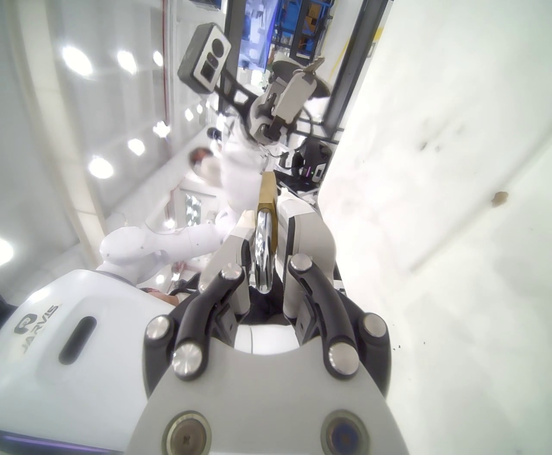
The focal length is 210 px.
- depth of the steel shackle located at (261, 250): 0.4ft
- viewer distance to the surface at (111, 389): 0.9ft
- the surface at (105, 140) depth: 11.9ft
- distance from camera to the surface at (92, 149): 11.3ft
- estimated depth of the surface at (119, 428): 0.8ft
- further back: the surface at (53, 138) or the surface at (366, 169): The surface at (53, 138)
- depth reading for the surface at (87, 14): 8.7ft
